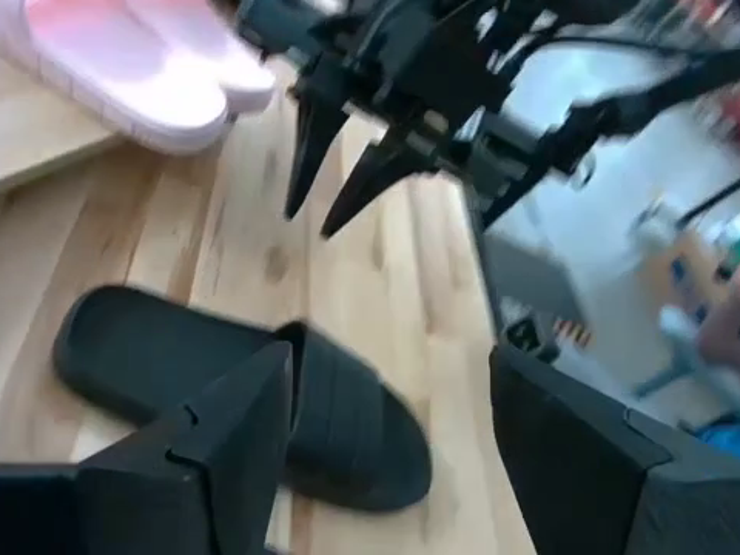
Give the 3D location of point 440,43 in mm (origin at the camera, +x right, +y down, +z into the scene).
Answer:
(36, -122, 263)

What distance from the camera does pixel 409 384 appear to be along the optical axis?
43.6 centimetres

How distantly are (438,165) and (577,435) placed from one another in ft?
0.847

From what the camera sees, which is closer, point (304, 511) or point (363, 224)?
point (304, 511)

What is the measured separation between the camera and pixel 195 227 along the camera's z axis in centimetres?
40.0

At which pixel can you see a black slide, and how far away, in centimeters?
(165, 352), 30.1 centimeters

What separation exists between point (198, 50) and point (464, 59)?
250mm

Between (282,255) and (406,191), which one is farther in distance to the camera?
(406,191)

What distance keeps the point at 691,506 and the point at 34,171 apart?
1.197 feet

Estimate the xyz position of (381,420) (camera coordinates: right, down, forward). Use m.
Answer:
(0.007, 0.092, 0.321)

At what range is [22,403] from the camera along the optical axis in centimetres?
26.8

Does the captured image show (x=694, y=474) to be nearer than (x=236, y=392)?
Yes

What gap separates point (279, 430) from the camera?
90 millimetres

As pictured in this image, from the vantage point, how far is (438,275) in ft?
1.806

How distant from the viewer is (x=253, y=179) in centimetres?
46.8

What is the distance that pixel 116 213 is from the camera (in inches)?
14.44

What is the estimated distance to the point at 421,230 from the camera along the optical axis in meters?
0.583

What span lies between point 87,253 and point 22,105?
105 mm
